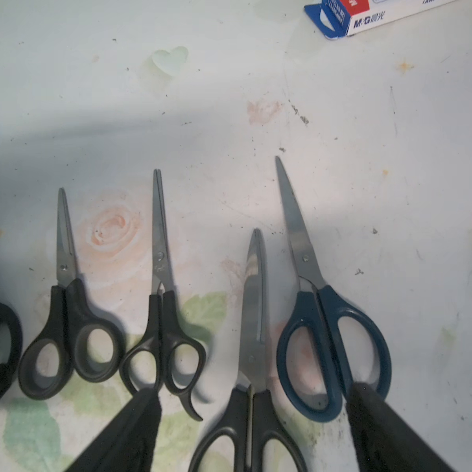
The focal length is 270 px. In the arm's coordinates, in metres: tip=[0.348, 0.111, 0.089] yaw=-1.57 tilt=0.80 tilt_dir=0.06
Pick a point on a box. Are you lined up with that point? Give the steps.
Box: pixel (341, 18)
Spot straight below the gripper: (253, 371)
Gap right in the picture ~ 0.082 m
Gap up in the picture ~ 0.277 m
Picture right, in the arm's axes = (cos(yaw), sin(yaw)) = (cos(-1.57), sin(-1.57)) = (0.001, -1.000)
Picture up, in the arm's axes = (-sin(yaw), cos(yaw)) = (1.000, 0.001)
Move = gap right * picture right + gap up * picture up = 0.082 * (0.001, -1.000) + 0.277 * (1.000, 0.001) = (0.277, -0.082) m
Target = tip + move = (0.348, 0.111) + (0.277, -0.082) = (0.625, 0.029) m
Distance to move = sqrt(0.277**2 + (-0.082)**2) = 0.289 m
Lined up (within 0.02 m)? 0.289 >= 0.02, so no
